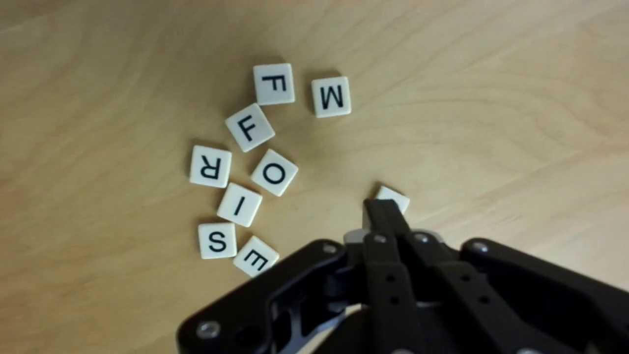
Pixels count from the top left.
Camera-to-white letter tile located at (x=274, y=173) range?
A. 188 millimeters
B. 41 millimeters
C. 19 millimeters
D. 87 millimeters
A
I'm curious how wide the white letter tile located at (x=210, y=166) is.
19 millimeters
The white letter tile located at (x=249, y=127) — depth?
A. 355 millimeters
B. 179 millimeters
B
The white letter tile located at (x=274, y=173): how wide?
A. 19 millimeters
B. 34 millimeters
A
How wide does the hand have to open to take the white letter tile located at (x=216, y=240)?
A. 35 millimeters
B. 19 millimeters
B
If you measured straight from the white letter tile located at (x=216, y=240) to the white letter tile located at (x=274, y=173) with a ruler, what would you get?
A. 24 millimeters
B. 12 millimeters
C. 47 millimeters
C
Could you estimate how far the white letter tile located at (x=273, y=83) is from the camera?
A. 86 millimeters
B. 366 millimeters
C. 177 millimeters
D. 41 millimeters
C
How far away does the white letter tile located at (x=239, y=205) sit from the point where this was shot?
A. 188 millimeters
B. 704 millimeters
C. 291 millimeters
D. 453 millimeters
A
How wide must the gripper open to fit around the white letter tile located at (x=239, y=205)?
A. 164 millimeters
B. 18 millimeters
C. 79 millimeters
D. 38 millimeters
B
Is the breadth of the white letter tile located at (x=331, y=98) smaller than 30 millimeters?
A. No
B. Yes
B
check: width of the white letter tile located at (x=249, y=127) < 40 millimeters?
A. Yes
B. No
A
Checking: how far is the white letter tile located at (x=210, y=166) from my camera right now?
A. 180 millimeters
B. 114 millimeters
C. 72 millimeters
A
